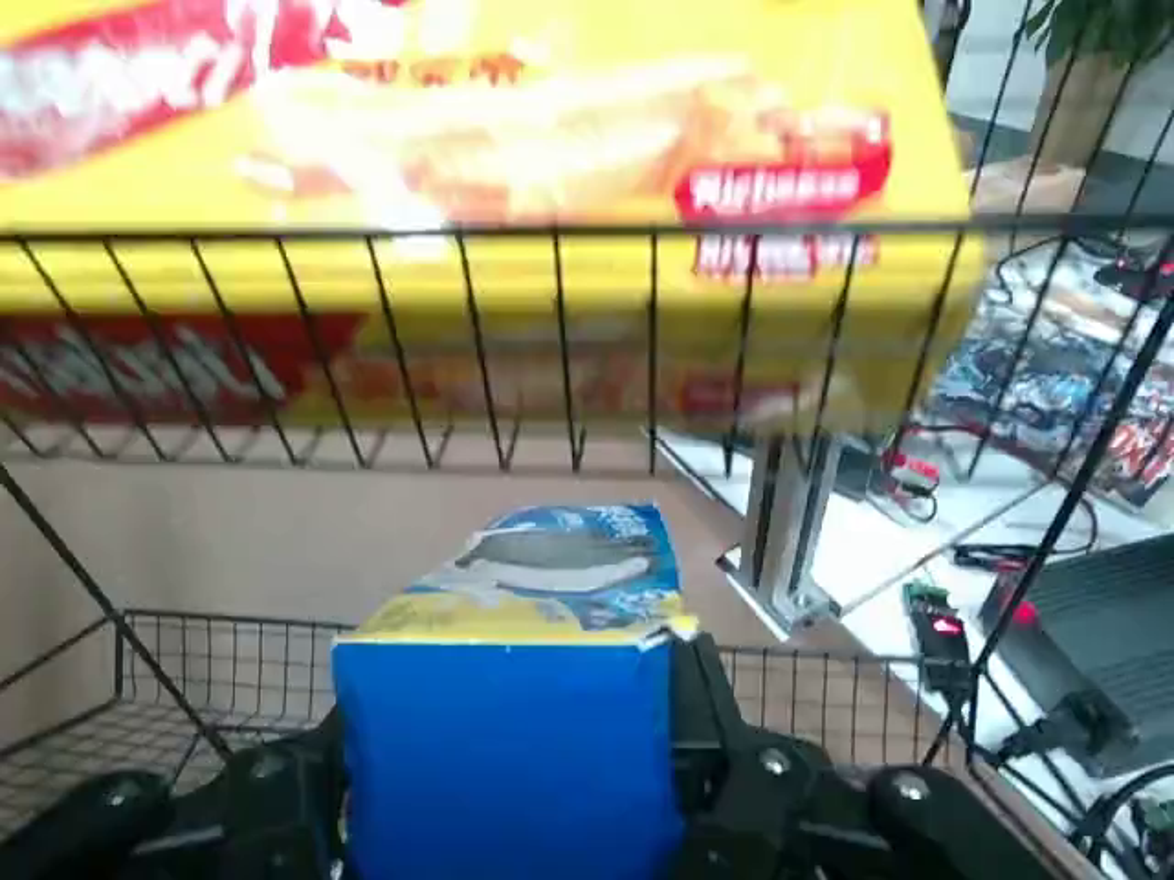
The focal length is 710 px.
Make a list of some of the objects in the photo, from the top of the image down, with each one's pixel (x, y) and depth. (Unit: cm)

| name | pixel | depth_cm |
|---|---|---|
| yellow snack package | [608, 209] | 10.7 |
| metal bracket | [793, 477] | 44.0 |
| black electronic device | [940, 638] | 48.5 |
| black electronic device | [1092, 644] | 43.3 |

